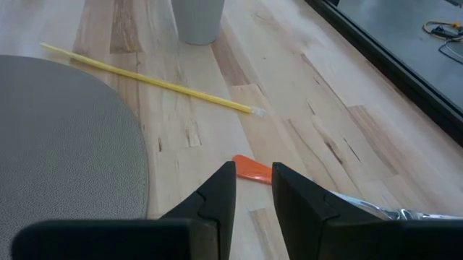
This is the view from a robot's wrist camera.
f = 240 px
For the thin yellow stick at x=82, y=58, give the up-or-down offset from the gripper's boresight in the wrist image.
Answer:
1.5 in up.
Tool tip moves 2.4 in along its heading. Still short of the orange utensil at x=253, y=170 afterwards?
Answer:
yes
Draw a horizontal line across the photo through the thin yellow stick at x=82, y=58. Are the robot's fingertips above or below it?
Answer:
Below.
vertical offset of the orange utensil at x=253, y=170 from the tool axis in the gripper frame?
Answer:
1.9 in down.
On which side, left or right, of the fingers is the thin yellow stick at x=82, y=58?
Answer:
Left.
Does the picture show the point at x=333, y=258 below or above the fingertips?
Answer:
Below.
